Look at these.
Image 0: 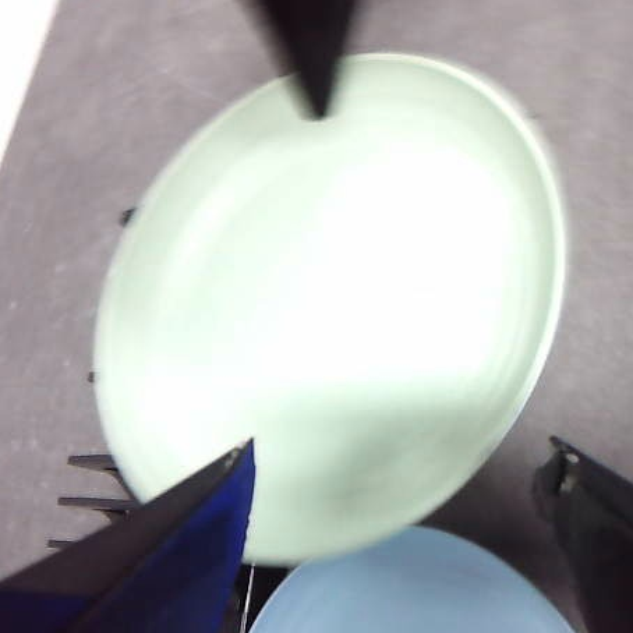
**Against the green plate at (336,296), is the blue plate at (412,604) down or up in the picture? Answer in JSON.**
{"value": "down"}

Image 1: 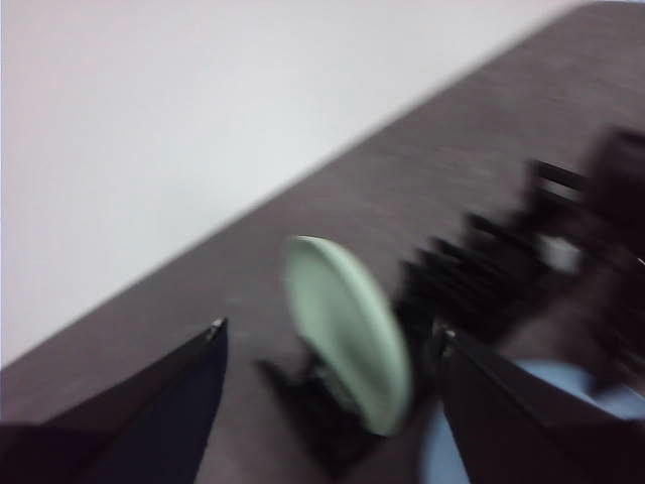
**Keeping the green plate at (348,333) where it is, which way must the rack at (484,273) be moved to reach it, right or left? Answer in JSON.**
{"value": "left"}

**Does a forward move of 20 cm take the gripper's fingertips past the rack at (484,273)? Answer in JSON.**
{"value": false}

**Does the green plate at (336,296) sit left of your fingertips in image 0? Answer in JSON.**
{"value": true}

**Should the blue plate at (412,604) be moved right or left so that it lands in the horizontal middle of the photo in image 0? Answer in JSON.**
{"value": "left"}

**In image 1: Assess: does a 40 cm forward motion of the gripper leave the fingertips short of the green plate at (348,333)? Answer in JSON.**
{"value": false}

